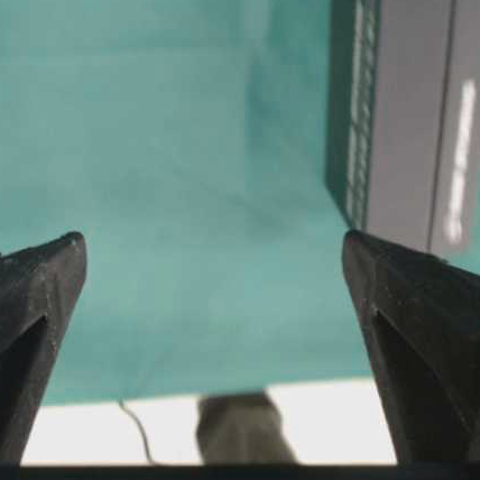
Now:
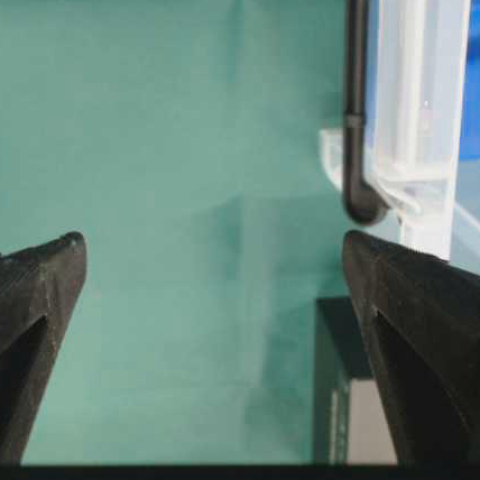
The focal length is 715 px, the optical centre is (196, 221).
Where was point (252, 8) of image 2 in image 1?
out of view
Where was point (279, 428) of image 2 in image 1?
[288, 113]
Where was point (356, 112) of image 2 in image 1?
out of view
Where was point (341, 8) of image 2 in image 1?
out of view
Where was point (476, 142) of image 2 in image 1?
out of view
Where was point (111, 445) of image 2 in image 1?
[91, 129]
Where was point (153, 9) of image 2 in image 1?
out of view
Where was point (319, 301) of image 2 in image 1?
out of view
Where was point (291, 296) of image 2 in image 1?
out of view
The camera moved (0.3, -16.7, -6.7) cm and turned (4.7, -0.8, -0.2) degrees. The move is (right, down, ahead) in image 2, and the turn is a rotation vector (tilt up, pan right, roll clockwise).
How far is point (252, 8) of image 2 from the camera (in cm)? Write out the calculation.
Match in image 1: out of view, so can't triangulate
Depth ≈ 37.8 cm
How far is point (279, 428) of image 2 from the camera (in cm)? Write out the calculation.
Match in image 1: (288, 113)
Lens distortion: small
Without the rotation = (288, 113) rotated by (-4.7, 0.8, 0.2) degrees = (298, 173)
Disparity in y = 173 − 428 = -255 px
Pixels from centre = 173 − 221 = -48 px
Depth = (focal length × move down − pixels from centre × move ahead) / disparity = (715 × (-16.7) − (-48) × (-6.7)) / (-255) = (-11940.5 − 321.6) / (-255) = -12262.1 / (-255) = 48.1 cm
